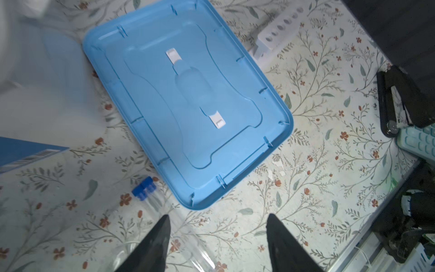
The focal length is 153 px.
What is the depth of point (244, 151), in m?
0.27
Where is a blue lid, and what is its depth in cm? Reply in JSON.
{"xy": [188, 106], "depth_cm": 26.6}
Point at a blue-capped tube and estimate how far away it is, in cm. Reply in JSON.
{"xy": [156, 204], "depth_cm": 22.9}
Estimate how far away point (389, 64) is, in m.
0.39
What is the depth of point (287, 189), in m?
0.27
